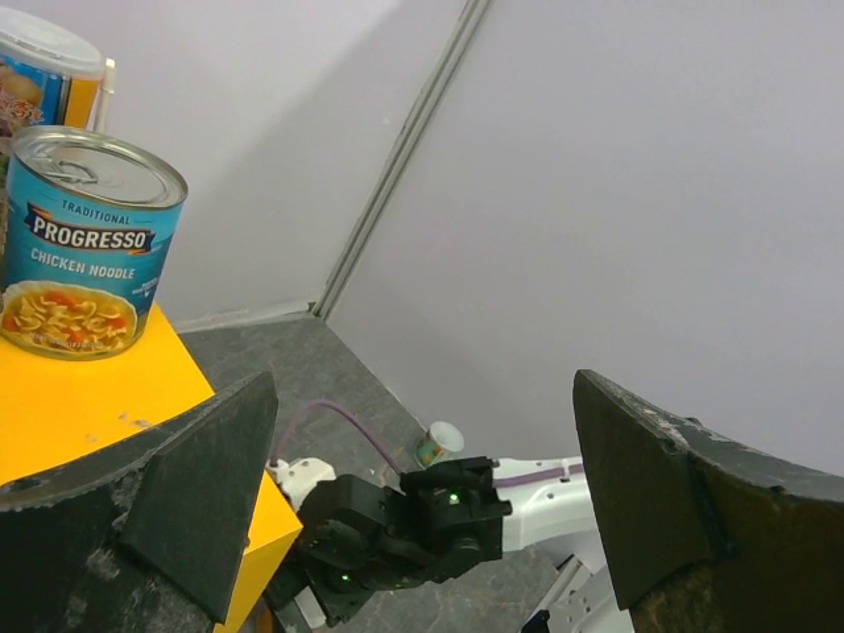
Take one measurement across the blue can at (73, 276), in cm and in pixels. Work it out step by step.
Actual size ≈ 13.6 cm
Opposite edges: (55, 357), (107, 136)
Apparent size = √((107 − 55)² + (357 − 136)²) = 227 px
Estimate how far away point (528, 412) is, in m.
0.940
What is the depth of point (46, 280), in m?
0.274
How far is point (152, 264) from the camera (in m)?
0.302
